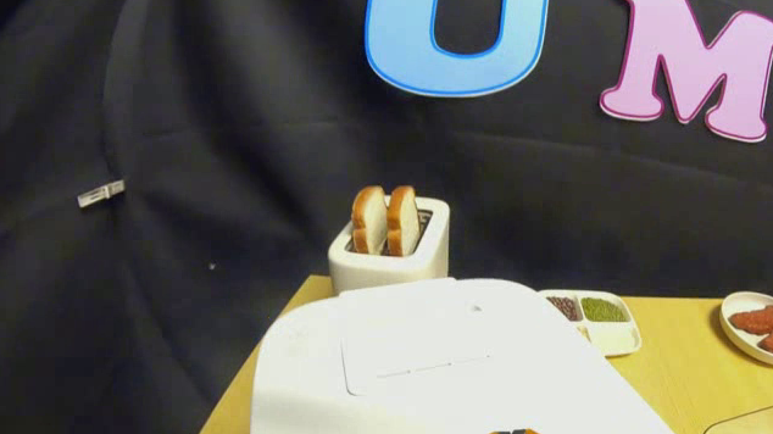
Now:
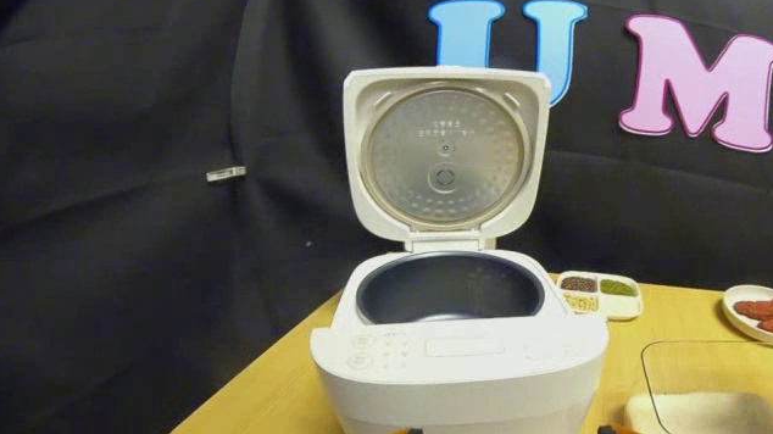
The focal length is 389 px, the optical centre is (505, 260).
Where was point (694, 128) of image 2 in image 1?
[686, 113]
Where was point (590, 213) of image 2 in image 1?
[562, 213]
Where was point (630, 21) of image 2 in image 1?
out of view
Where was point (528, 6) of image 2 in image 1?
out of view
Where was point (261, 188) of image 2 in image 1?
[146, 204]
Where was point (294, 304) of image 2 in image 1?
[208, 345]
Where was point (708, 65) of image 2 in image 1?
[708, 41]
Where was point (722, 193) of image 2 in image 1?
[713, 190]
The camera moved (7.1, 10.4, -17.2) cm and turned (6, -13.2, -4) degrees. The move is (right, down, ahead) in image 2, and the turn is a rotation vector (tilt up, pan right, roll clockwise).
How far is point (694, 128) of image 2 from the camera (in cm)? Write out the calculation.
Same point in image 1: (686, 113)
Lens distortion: too large to triangulate
Depth by eye ≈ 67.8 cm
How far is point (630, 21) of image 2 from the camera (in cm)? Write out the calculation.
Same point in image 1: out of view, so can't triangulate
Depth by eye ≈ 62.0 cm
